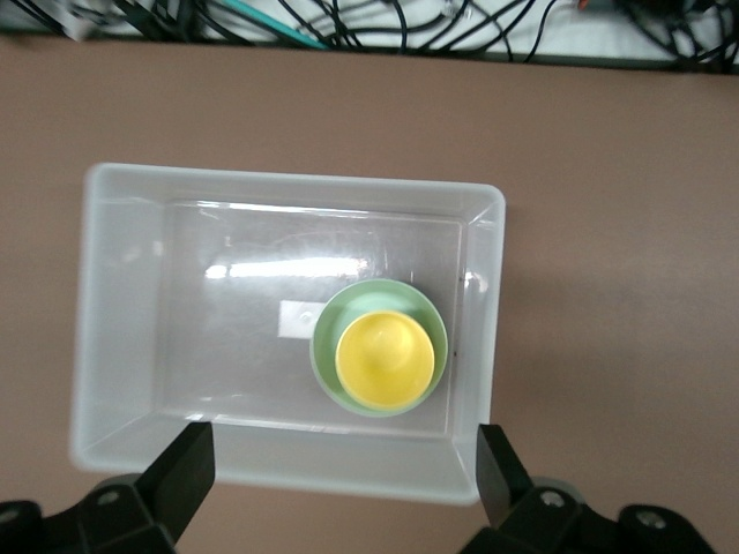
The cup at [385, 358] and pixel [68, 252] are 0.336m apart.
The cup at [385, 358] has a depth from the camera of 0.368m.
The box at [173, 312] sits 0.439m from the camera.
